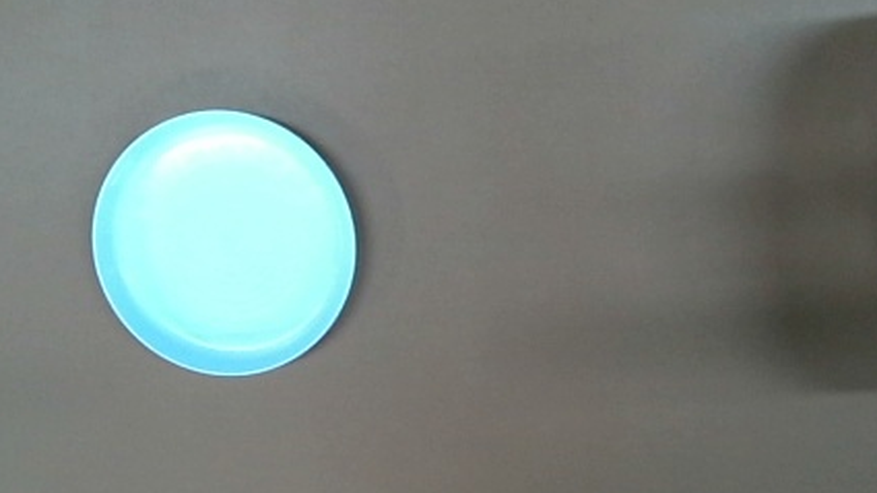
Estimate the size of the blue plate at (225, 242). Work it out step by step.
True size ≈ 18.5 cm
Opposite edges: (164, 121), (284, 363)
Size in pixels = sqrt((284 - 164)^2 + (363 - 121)^2) = 270 px
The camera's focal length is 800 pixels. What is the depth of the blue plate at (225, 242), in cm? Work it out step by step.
Distance from the camera = focal length * true size / size in pixels = 800 * 18.5 / 270 = 54.8 cm
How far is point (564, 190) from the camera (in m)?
0.547
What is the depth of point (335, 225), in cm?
55.2
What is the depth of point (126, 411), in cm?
59.9
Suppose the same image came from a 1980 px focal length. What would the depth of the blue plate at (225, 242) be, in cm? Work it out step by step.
Distance from the camera = focal length * true size / size in pixels = 1980 * 18.5 / 270 = 135.7 cm
